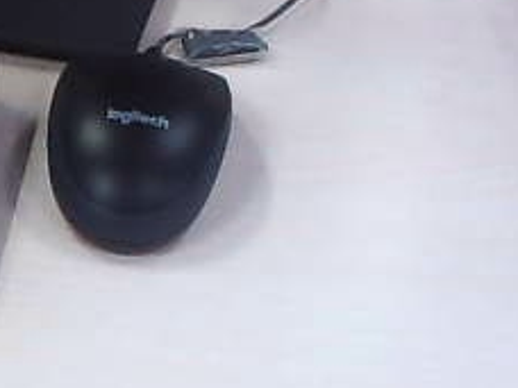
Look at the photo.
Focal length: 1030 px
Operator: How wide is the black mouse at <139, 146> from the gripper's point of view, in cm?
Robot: 5.9cm
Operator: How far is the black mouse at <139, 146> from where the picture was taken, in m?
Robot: 0.324m
